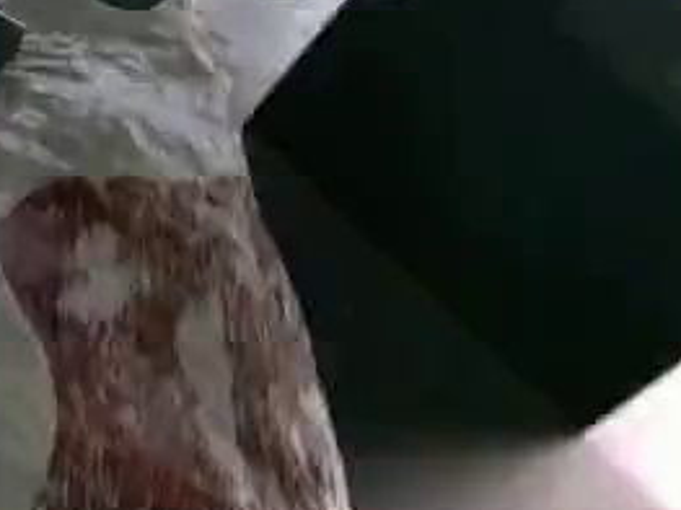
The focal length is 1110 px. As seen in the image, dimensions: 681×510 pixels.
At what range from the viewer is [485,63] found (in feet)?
1.04

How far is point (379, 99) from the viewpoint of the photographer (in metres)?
0.33

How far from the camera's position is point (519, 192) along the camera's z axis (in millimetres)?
326

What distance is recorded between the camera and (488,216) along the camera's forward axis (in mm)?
332

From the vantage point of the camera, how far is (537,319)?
0.34 meters

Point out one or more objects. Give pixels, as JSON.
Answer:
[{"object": "parcel", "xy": [91, 495]}]

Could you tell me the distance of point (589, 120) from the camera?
12.31 inches
